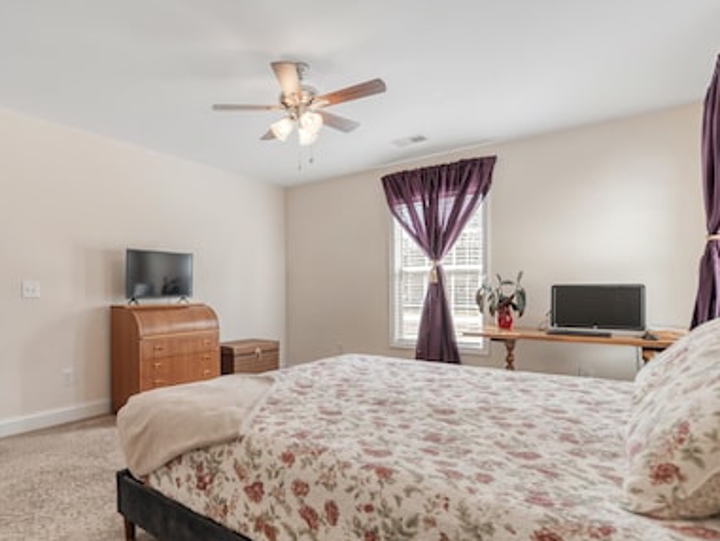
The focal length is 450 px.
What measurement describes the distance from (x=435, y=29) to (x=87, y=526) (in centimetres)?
298

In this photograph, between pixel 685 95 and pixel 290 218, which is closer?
pixel 685 95

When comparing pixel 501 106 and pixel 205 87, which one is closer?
pixel 205 87

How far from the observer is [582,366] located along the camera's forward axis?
163 inches

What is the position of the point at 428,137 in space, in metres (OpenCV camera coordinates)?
(0.53, -1.17, 4.23)

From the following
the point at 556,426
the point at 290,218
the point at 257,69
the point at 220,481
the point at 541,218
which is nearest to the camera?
the point at 220,481

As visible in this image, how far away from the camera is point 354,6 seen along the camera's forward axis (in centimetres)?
223

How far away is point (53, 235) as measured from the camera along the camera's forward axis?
319 cm

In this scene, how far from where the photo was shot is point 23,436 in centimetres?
279

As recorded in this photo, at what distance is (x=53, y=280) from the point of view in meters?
3.17

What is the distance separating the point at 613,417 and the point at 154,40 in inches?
106

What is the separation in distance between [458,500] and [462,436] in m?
0.44

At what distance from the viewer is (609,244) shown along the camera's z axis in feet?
13.5

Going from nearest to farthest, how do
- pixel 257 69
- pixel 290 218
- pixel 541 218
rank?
1. pixel 257 69
2. pixel 541 218
3. pixel 290 218

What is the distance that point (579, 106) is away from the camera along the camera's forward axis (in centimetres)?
376

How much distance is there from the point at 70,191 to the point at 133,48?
161 cm

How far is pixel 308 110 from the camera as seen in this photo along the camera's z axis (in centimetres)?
279

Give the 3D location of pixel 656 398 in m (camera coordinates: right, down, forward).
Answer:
(0.77, 0.35, 1.39)

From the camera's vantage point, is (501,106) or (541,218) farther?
(541,218)

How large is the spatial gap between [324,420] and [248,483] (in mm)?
339

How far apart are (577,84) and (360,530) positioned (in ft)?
10.5

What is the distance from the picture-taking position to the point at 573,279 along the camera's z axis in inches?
167

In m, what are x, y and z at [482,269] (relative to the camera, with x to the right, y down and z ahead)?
(1.09, 0.01, 4.64)
